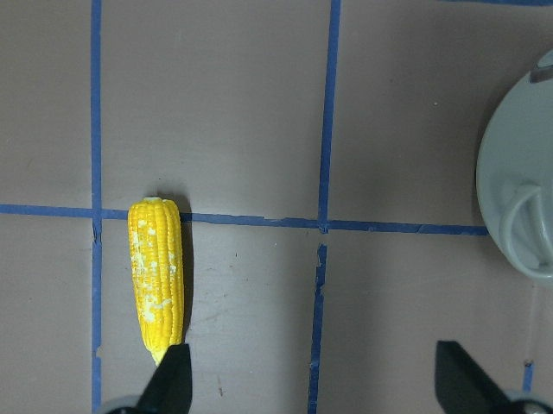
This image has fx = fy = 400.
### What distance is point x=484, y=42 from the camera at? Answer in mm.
I'd say 406 mm.

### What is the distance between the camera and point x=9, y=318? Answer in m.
0.437 m or so.

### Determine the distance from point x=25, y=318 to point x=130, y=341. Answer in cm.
It comes to 11.7 cm.

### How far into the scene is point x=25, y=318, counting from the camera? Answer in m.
The camera is 0.437 m from point x=25, y=318.

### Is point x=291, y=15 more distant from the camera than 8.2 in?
yes

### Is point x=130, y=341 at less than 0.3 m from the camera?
no

